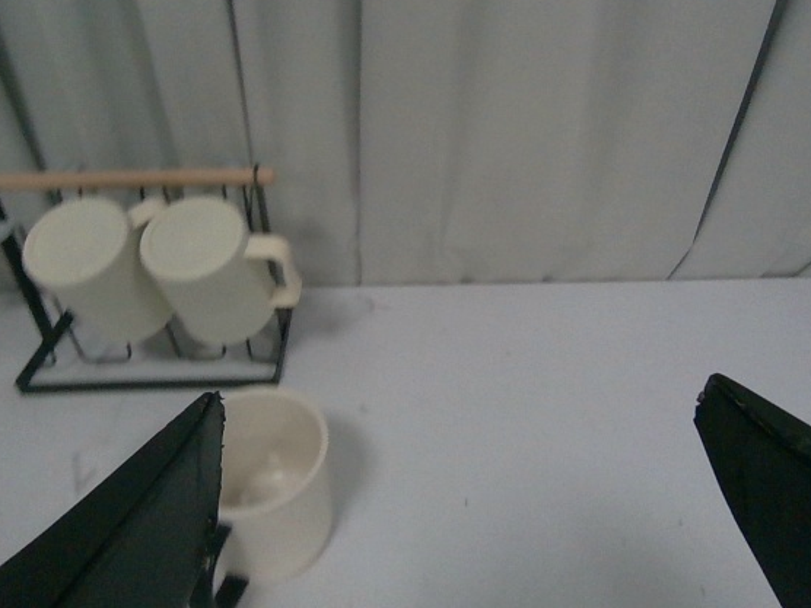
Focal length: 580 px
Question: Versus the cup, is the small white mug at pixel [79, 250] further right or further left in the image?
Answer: left

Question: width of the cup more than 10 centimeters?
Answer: No.

